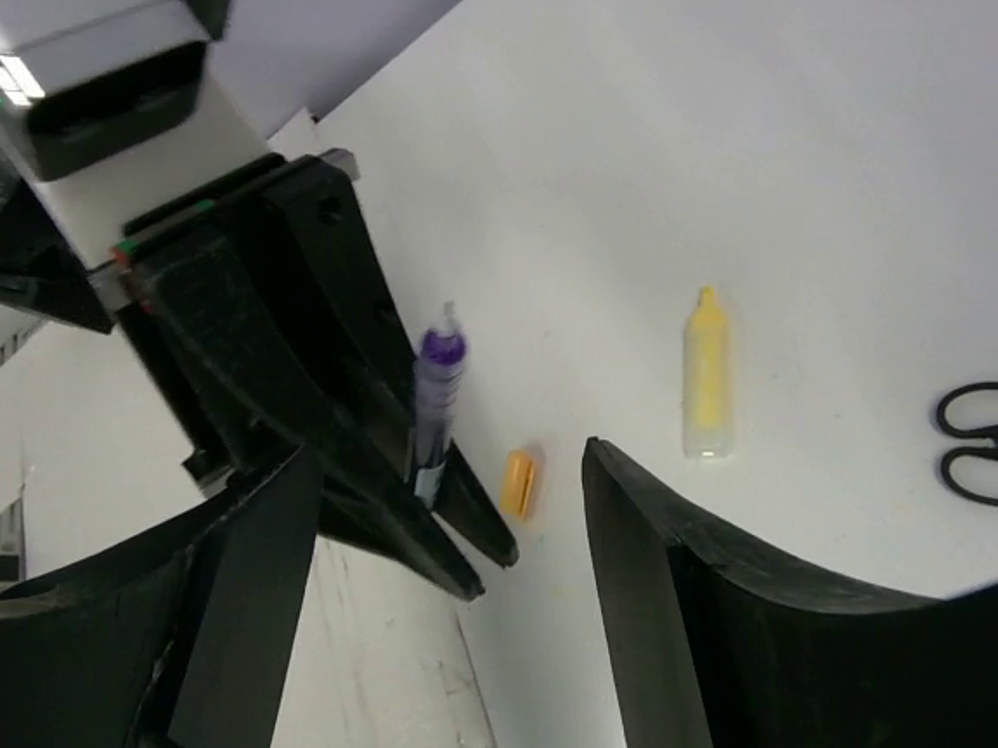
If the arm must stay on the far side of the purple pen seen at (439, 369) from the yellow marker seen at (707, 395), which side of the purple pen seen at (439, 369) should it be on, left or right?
Left.
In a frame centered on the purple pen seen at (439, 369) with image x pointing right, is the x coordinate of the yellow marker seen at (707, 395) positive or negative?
Positive.
